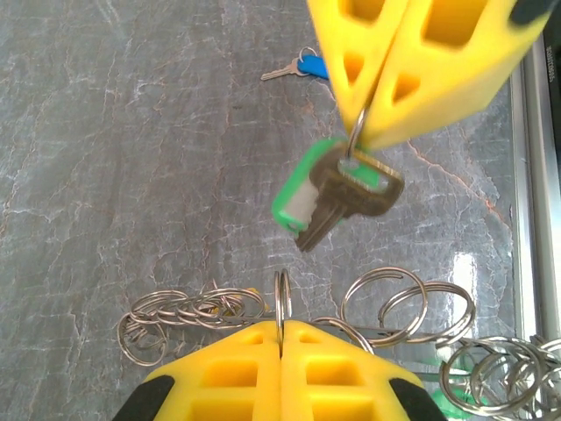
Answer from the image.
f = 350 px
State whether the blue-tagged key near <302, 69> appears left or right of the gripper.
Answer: Right.
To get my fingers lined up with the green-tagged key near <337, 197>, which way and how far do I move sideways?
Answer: 0.016 m right.
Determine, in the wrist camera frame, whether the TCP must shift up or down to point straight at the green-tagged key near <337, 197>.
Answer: Up.
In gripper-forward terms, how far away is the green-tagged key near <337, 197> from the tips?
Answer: 0.022 m.
